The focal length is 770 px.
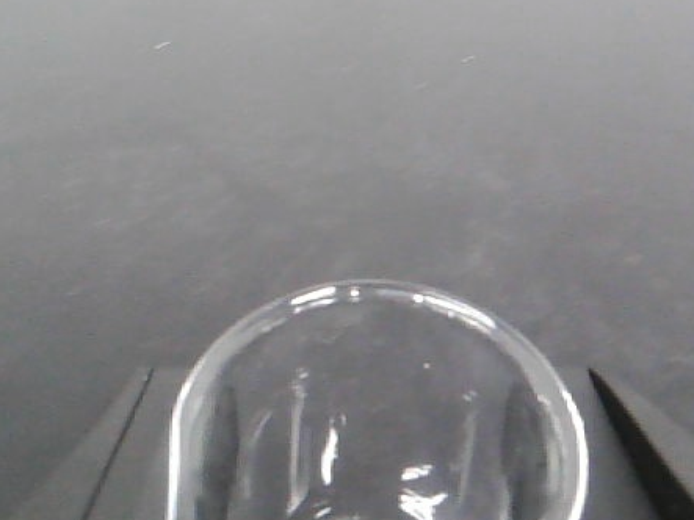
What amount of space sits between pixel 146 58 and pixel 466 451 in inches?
8.99

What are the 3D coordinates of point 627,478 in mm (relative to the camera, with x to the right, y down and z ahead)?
(32, 25, 90)

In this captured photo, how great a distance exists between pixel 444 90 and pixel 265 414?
0.628 feet

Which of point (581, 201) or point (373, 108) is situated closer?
point (581, 201)

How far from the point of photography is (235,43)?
305 millimetres

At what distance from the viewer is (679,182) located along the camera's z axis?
245mm

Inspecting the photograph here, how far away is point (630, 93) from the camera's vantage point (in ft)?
0.93

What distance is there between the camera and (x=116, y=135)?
262mm

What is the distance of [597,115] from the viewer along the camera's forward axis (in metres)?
0.27

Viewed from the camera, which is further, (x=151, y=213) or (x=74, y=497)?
(x=151, y=213)

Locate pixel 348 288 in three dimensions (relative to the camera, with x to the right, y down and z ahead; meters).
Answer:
(0.000, 0.004, 0.118)

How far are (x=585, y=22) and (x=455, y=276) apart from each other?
6.51 inches

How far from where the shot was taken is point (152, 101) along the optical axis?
275 millimetres

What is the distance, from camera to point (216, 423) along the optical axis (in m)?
0.10

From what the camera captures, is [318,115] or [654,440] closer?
[654,440]

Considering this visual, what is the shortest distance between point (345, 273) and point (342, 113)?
7.9 centimetres

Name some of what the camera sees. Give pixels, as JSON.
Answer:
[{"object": "clear glass beaker", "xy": [373, 470]}]

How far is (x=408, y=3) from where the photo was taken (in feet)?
1.09
